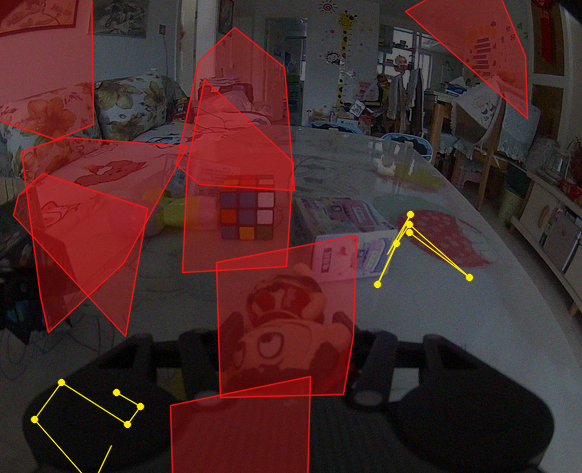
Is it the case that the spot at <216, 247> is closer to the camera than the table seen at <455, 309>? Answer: No.
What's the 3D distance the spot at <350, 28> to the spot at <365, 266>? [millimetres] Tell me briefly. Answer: About 4085 mm apart.
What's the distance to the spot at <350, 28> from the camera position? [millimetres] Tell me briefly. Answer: About 2688 mm.
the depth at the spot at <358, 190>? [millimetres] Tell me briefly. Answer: 372 mm or so.
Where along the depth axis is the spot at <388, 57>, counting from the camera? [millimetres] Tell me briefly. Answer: 3378 mm from the camera.
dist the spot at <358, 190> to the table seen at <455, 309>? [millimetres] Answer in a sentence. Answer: I'd say 239 mm.
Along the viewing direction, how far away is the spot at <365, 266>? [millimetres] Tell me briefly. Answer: Roughly 196 mm from the viewpoint.
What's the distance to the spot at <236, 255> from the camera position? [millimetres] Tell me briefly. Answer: Close to 224 mm.
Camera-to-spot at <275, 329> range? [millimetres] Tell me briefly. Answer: Close to 93 mm.
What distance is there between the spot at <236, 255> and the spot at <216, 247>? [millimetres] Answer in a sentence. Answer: It comes to 22 mm.
